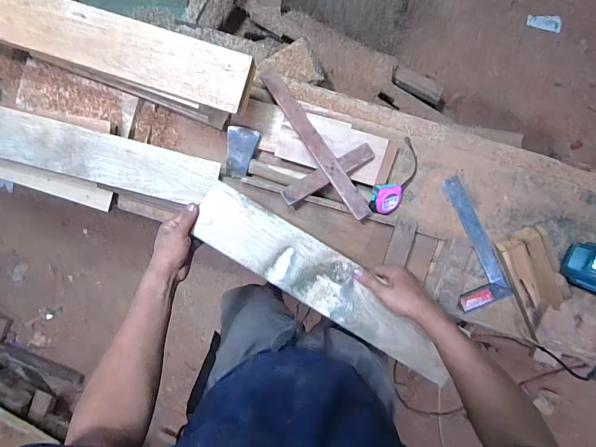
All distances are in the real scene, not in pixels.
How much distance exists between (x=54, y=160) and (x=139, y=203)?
190 mm

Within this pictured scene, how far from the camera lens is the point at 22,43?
2.239 ft

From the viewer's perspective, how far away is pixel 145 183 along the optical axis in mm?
768

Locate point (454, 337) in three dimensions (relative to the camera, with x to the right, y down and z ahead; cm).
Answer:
(24.0, 17.5, 54.0)

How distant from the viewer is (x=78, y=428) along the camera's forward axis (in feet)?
1.380

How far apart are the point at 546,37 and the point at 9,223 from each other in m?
2.531

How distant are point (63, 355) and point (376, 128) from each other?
1655mm

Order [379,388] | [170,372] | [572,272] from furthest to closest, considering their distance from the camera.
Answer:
1. [170,372]
2. [572,272]
3. [379,388]

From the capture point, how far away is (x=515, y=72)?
1.586 m

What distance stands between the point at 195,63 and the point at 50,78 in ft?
1.350

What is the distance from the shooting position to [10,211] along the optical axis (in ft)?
5.134

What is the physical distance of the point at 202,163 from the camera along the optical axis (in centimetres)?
75.8

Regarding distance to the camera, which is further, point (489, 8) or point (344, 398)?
point (489, 8)

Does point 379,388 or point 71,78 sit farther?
point 71,78

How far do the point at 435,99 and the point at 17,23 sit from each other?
1.264 metres

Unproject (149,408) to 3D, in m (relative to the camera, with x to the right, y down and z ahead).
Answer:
(-0.203, 0.253, 0.483)

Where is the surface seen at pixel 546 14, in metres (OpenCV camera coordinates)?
(1.096, -0.923, 1.561)

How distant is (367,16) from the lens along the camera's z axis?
5.222 ft

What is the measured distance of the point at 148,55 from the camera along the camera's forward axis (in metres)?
0.656

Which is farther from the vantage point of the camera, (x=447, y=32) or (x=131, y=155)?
(x=447, y=32)

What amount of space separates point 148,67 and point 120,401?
1.848ft

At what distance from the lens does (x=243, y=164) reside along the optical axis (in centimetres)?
81.5

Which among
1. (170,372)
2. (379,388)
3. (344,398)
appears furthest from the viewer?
(170,372)
